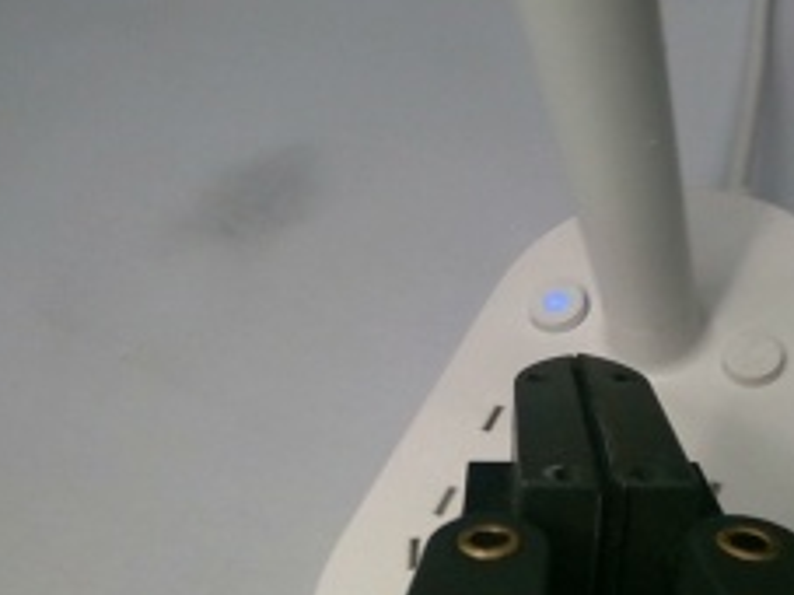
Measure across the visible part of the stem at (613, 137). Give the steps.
Real size: about 2.0 cm
Endpoints: (563, 153), (674, 119)
Size in pixels = sqrt((674 - 563)^2 + (153 - 119)^2) = 116 px
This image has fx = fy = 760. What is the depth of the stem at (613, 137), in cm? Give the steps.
Distance from the camera = focal length * real size / size in pixels = 760 * 2.0 / 116 = 13.1 cm
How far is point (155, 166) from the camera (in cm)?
35.4
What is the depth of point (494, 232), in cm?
26.5
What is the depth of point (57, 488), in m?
0.263
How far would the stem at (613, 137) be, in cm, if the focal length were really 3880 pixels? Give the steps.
Distance from the camera = focal length * real size / size in pixels = 3880 * 2.0 / 116 = 66.9 cm
